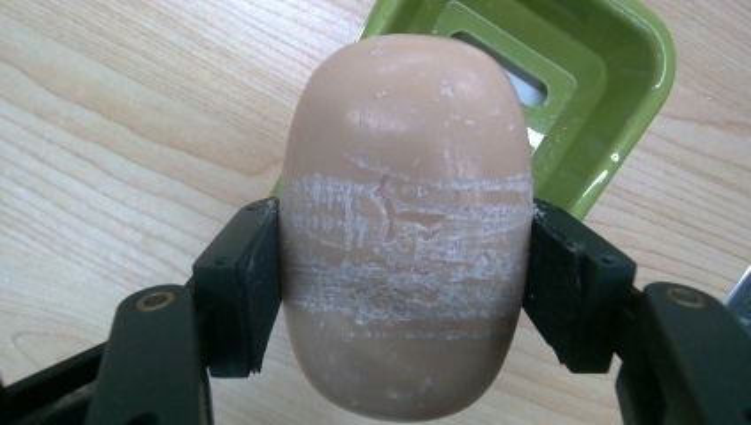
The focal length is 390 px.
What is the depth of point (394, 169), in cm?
6.9
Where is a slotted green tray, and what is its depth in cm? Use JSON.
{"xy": [587, 48], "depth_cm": 13.5}
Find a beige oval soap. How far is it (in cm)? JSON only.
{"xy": [404, 199], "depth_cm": 6.9}
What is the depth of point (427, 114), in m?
0.069
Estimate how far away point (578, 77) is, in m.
0.140
